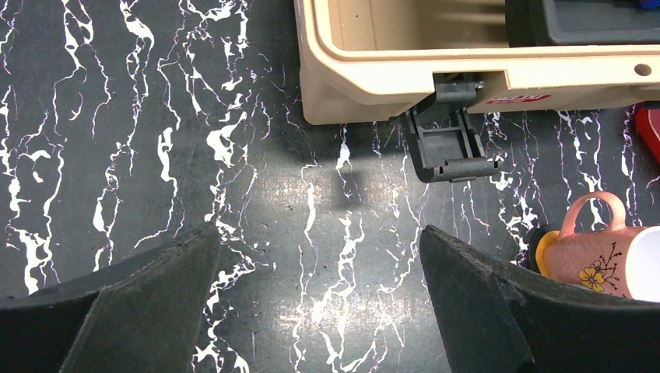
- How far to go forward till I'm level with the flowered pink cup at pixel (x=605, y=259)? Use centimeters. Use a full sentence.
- The flowered pink cup at pixel (x=605, y=259) lies ahead of the gripper tips, along the gripper axis, by 6.2 cm.
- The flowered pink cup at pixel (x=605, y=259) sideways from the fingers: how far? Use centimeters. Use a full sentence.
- With respect to the gripper tips, the lateral displacement of the flowered pink cup at pixel (x=605, y=259) is 25.8 cm to the right.
